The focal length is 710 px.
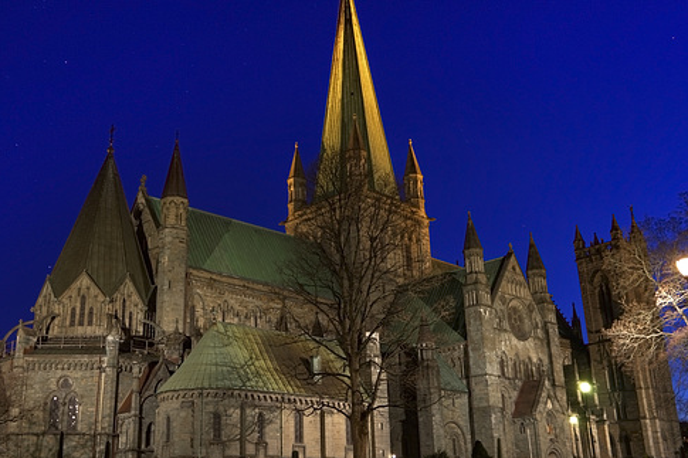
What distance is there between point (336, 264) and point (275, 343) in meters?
14.4

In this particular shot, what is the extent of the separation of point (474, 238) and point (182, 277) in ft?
76.2

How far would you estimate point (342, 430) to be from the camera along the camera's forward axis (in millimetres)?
40373

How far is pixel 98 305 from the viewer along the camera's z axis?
1818 inches

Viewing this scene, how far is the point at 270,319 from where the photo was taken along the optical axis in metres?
54.3

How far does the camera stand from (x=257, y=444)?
35.9 metres

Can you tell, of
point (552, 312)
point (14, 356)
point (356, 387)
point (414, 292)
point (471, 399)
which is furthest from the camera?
point (552, 312)

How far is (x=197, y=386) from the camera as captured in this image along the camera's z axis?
1410 inches

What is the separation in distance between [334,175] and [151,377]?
1981 cm

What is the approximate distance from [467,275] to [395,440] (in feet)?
46.8

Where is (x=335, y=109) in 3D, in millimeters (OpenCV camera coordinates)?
(-857, -11659, 69903)

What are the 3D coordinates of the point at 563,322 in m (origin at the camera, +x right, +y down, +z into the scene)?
(23.82, 10.17, 78.79)

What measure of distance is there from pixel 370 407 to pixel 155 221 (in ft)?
94.8

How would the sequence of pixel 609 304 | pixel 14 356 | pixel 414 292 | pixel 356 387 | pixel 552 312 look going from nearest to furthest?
pixel 356 387 < pixel 414 292 < pixel 14 356 < pixel 552 312 < pixel 609 304

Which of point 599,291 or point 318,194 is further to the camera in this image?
point 599,291

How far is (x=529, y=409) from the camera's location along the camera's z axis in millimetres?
53386

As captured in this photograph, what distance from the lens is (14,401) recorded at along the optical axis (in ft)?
132

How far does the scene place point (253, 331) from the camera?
42.5m

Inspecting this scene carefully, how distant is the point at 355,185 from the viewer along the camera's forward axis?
98.3 feet

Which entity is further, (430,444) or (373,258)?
(430,444)

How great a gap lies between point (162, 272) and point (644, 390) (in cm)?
4581

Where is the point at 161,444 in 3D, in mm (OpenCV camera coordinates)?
(-9357, 11027, 35922)
